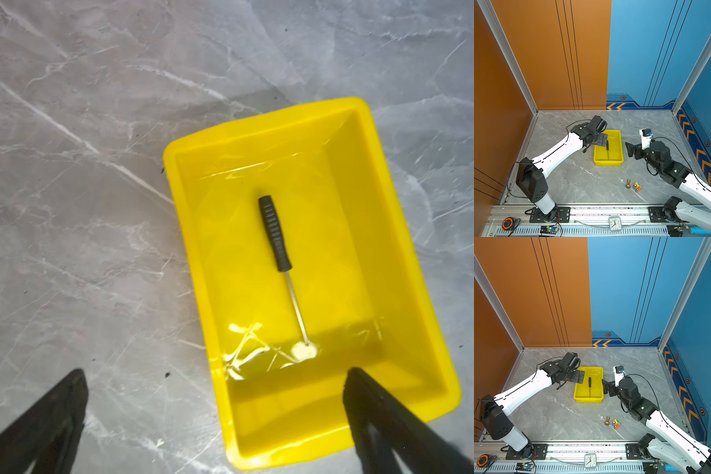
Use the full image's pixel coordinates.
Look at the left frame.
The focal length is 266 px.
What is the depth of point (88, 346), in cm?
27.2
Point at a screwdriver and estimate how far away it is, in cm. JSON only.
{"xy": [274, 234], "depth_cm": 26.5}
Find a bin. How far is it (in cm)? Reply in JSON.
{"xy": [399, 213], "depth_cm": 21.2}
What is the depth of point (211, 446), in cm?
26.0
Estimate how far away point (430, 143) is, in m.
0.30
